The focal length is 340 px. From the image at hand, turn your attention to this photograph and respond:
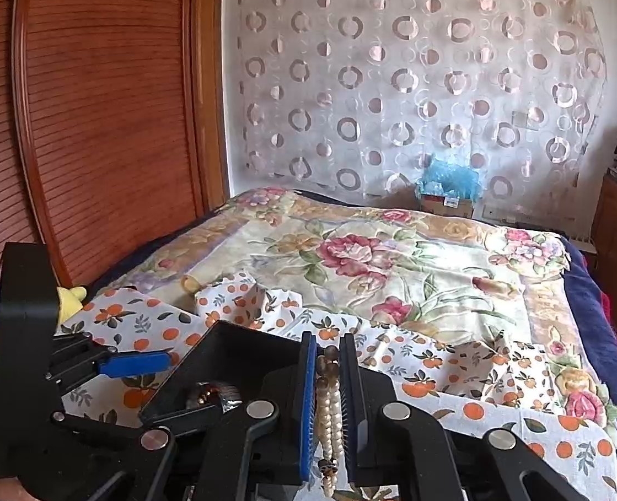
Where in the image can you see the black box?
(241, 346)

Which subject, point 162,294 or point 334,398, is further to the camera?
point 162,294

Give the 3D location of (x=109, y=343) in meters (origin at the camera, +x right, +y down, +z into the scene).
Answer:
(-0.253, 0.114, 0.365)

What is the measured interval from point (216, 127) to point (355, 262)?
5.274 ft

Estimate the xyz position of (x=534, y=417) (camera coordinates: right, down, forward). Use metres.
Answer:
(0.214, 0.160, 0.243)

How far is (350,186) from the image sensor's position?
83.65 inches

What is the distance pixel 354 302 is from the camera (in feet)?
2.868

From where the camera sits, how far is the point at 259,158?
7.437ft

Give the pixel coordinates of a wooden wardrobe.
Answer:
(26,109)

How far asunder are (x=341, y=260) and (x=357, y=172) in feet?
3.731

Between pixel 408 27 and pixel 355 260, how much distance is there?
4.681 ft

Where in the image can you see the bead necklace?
[330,402]

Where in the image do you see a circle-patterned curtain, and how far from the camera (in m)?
(411, 81), 1.694 m

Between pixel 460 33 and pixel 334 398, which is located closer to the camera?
pixel 334 398

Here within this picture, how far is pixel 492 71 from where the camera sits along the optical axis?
148.0cm

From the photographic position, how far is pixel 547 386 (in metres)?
0.557

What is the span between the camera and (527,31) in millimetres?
1270

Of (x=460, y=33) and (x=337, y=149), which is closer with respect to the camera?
(x=460, y=33)

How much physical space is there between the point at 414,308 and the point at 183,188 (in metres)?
0.976

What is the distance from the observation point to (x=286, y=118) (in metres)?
2.066

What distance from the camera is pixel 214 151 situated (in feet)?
7.131
